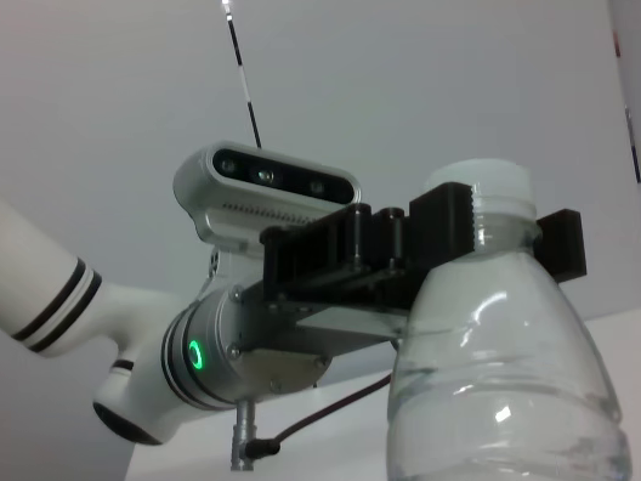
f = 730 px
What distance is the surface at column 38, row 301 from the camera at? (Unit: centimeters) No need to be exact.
Estimated at 43 centimeters.
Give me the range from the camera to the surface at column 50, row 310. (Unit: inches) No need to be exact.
Somewhere near 17 inches.
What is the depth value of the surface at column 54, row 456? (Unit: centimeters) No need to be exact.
Somewhere near 80 centimeters.
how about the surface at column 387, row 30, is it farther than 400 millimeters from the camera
yes
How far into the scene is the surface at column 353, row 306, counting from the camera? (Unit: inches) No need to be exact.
The camera is 9 inches from the surface at column 353, row 306.
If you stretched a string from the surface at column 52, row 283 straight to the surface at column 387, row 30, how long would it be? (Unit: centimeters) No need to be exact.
Just about 47 centimeters.
